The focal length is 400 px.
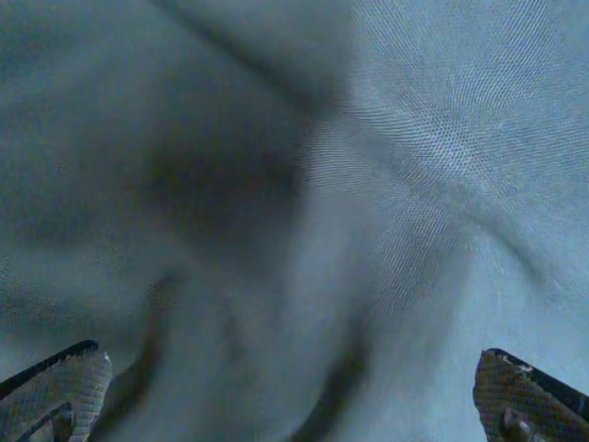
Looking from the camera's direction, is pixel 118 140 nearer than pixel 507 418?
No

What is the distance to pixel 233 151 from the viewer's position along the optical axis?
0.407ft

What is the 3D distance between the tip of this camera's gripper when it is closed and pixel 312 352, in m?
0.058

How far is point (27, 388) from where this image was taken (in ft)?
0.224

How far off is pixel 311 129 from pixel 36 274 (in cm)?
10.3

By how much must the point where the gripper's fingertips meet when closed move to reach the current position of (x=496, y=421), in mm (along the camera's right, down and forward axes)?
(46, 10, -9)

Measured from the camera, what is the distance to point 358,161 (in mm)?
128

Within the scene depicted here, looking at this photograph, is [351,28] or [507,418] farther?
[351,28]

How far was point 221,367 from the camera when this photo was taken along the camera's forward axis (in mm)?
150

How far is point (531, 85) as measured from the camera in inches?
4.92

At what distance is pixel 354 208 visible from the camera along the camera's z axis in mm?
133

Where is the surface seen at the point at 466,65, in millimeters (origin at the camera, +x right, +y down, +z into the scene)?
(53, -47, 121)

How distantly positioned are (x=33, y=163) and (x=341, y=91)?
0.316 ft

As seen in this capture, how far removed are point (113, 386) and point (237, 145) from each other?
102 mm

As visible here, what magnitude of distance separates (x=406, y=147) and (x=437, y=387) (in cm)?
9.9

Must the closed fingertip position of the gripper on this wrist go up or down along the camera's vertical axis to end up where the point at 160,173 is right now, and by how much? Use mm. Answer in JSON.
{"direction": "up", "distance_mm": 49}

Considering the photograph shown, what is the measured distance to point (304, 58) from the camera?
11.7cm

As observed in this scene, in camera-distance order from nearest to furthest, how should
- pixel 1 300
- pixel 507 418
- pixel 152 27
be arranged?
pixel 507 418, pixel 152 27, pixel 1 300

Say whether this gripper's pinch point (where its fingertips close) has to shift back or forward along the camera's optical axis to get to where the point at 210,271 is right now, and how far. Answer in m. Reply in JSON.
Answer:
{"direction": "forward", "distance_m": 0.041}

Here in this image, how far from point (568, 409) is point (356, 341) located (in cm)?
8.9

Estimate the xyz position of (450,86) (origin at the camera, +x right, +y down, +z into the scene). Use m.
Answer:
(0.048, -0.042, 0.123)

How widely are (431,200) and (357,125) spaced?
0.119 feet

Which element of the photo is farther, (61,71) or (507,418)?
(61,71)

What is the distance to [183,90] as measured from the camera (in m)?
0.117

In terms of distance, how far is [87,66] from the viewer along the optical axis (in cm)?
11.3

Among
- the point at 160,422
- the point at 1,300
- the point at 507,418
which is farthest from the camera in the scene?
the point at 160,422

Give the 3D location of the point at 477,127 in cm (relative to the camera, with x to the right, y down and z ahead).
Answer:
(5.9, -3.0, 12.8)
